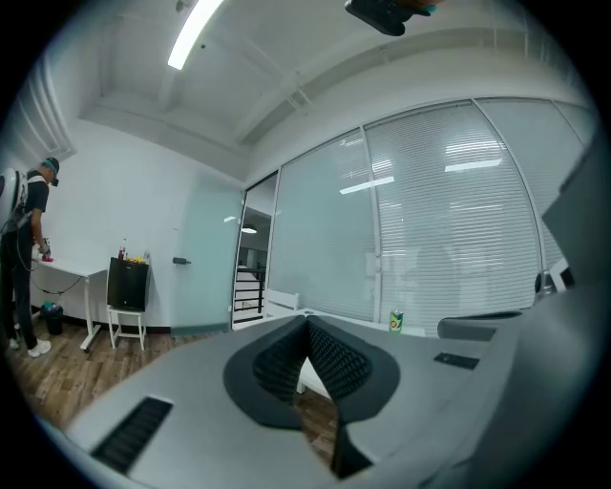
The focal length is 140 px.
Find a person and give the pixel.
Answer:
(28, 249)

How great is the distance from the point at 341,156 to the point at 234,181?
180.0 centimetres

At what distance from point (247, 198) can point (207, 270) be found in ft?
4.452

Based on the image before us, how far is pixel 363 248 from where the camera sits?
916mm

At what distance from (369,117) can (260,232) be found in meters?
2.709

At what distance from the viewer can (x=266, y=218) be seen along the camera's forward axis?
293.1cm

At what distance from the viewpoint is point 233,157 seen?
2.223 metres

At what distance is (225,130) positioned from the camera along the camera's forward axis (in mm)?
2082

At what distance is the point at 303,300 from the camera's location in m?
1.133

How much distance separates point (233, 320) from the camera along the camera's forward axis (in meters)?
1.918

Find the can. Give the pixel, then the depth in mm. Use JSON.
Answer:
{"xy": [396, 322], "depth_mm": 545}

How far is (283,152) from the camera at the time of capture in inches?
70.56

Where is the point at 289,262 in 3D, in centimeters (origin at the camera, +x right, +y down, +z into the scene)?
(-13.1, 20.1, 131.3)

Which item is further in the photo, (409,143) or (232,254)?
(232,254)

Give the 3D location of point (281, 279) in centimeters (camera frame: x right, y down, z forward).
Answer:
(-21.8, 37.4, 134.1)

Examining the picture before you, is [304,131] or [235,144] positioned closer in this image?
[304,131]

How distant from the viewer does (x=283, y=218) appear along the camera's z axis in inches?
59.11

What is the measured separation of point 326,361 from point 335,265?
3.186 ft
